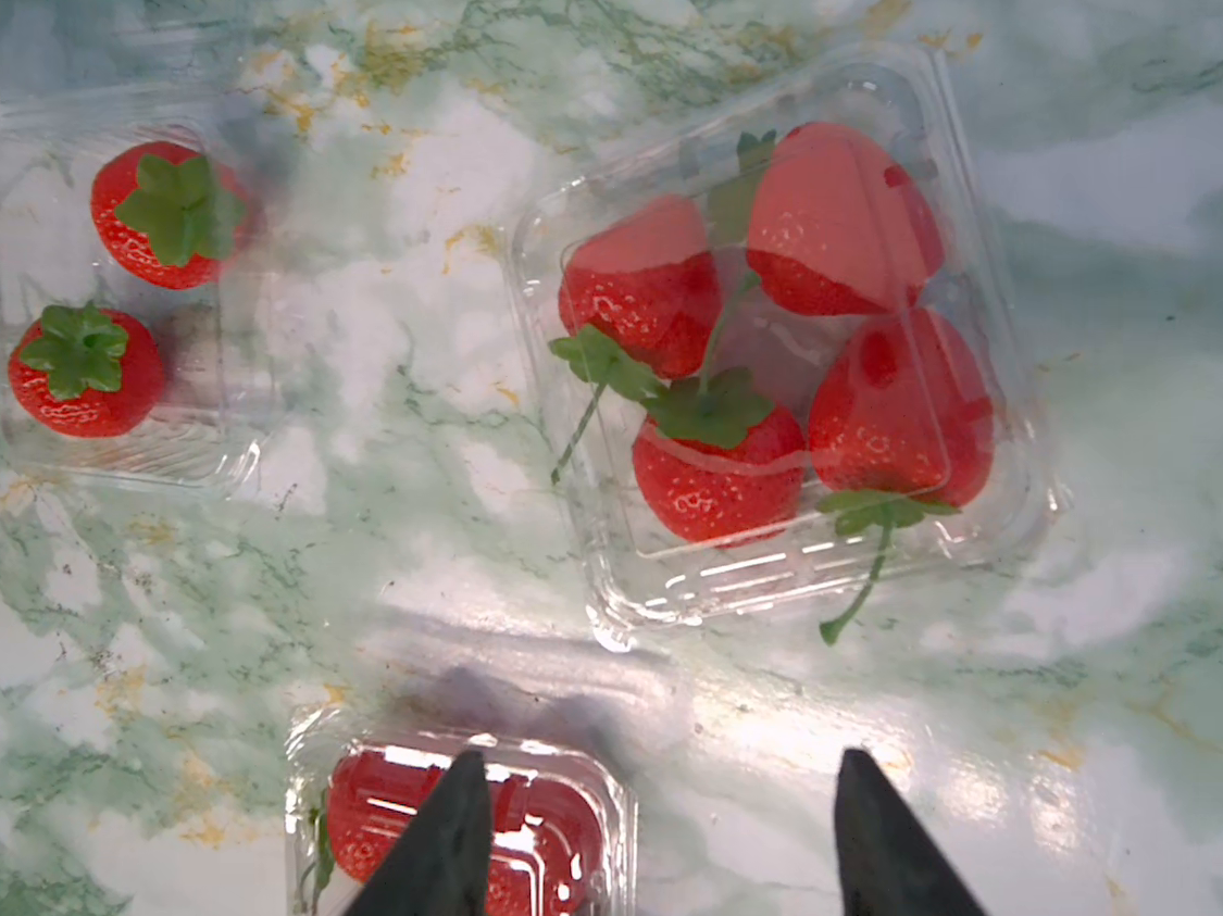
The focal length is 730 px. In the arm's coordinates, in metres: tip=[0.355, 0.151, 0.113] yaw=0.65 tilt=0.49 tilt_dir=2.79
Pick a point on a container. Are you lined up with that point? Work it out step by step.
Container: pixel (822, 185)
Going straight down, the gripper lands at: (750, 561)
Error right in the picture ~ 0.018 m
Error up in the picture ~ 0.084 m
Picture right, in the arm's axes = (cos(yaw), sin(yaw)) = (cos(0.65), sin(0.65)) = (0.796, 0.605)
Picture up, in the arm's axes = (-sin(yaw), cos(yaw)) = (-0.605, 0.796)
Move = error right * picture right + error up * picture up = 0.018 * (0.796, 0.605) + 0.084 * (-0.605, 0.796) = (-0.036, 0.078) m
Goal = tip + move = (0.355, 0.151) + (-0.036, 0.078) = (0.319, 0.229) m
Length of the move = sqrt((-0.036)**2 + 0.078**2) = 0.086 m
Lined up (within 0.02 m)? 0.086 >= 0.02, so no
